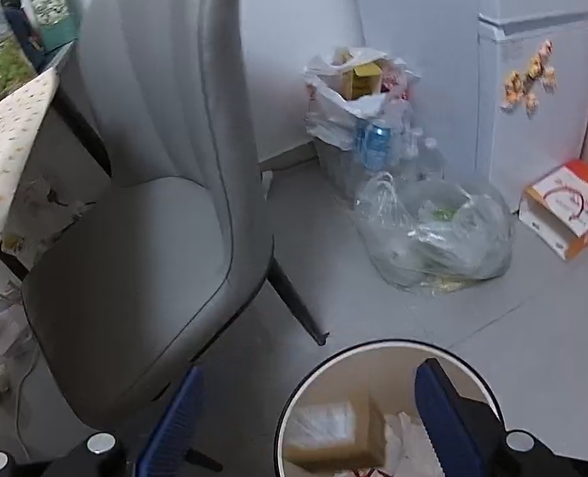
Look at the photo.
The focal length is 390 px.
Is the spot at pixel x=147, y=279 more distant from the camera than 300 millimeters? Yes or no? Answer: Yes
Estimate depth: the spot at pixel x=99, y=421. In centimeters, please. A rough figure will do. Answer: Measured from the camera, the spot at pixel x=99, y=421 is 44 centimeters away.
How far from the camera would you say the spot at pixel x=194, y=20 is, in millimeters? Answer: From the viewpoint of this photo, the spot at pixel x=194, y=20 is 331 millimeters away.
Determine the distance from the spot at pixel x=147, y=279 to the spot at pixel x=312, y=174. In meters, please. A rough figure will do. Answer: The direct distance between the spot at pixel x=147, y=279 and the spot at pixel x=312, y=174 works out to 0.86 meters.
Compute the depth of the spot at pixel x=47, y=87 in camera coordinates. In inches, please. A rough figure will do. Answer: The spot at pixel x=47, y=87 is at a depth of 17 inches.
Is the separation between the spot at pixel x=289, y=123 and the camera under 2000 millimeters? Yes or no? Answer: Yes
